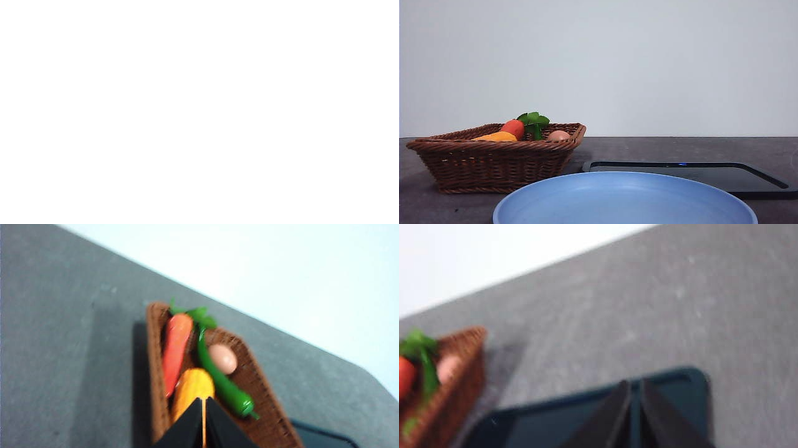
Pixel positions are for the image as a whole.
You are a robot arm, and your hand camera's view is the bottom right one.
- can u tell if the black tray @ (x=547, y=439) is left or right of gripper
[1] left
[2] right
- 1
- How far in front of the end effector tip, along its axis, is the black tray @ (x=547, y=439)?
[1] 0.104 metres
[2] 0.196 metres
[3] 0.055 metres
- 2
